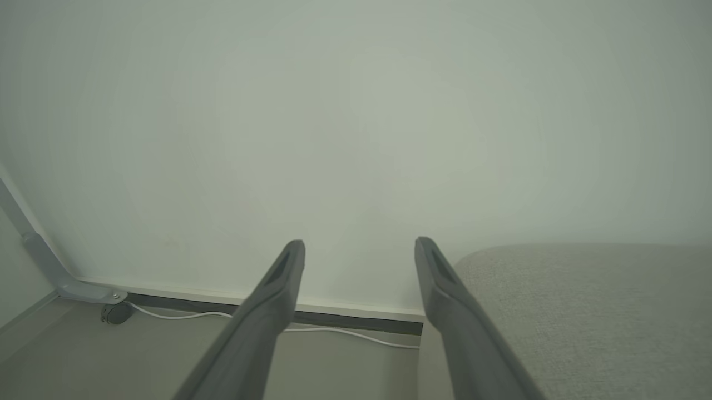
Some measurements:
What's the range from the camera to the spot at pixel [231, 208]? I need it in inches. 22.1 in
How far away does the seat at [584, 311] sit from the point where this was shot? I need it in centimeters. 22.8 cm
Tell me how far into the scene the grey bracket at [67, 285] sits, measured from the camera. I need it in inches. 28.3 in
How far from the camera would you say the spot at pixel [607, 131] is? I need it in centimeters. 38.1 cm
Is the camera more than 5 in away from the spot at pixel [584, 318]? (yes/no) yes
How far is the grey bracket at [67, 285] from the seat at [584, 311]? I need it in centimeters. 110.4 cm
